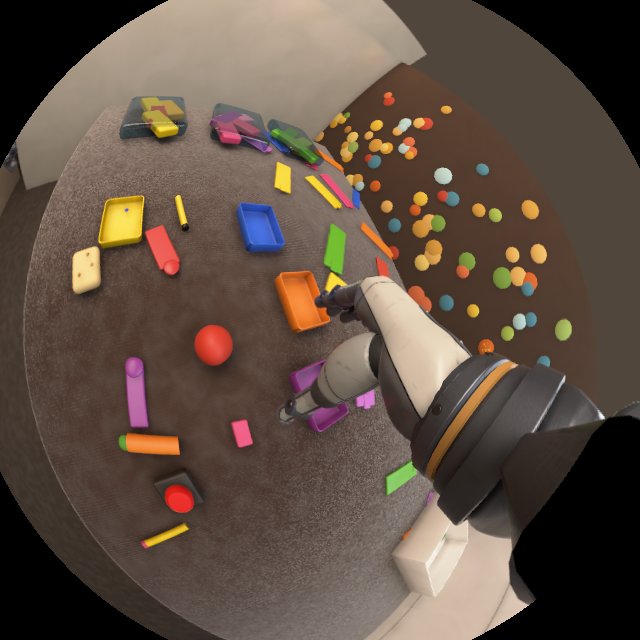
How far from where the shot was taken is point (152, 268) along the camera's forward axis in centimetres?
32.1

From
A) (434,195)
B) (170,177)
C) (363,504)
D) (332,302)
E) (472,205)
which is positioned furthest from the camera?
(434,195)

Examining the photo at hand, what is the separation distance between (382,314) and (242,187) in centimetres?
64.3

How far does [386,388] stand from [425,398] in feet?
0.07

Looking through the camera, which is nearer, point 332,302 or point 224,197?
point 332,302

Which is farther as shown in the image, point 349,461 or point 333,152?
point 333,152

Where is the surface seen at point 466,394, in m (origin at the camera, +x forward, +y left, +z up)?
(0.052, -0.045, -0.023)

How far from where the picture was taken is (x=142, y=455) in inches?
8.36

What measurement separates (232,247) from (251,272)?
7.9 centimetres

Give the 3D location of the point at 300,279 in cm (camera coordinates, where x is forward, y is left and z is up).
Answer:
(55.2, 5.1, 10.6)

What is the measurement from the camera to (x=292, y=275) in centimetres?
51.4

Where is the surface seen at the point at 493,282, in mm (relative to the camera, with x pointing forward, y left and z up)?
(865, -929, 201)

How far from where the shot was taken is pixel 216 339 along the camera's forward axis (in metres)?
0.31

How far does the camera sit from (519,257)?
72.4cm

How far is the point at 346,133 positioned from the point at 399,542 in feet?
8.10

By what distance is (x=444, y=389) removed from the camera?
0.203 ft

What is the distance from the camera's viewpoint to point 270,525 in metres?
0.28

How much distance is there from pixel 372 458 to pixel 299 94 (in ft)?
7.02

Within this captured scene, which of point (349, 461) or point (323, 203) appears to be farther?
point (323, 203)

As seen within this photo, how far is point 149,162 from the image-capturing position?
1.127ft

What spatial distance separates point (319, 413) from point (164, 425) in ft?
1.07

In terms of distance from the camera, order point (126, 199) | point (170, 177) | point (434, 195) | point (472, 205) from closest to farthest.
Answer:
point (126, 199)
point (170, 177)
point (472, 205)
point (434, 195)

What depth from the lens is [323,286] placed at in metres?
0.60
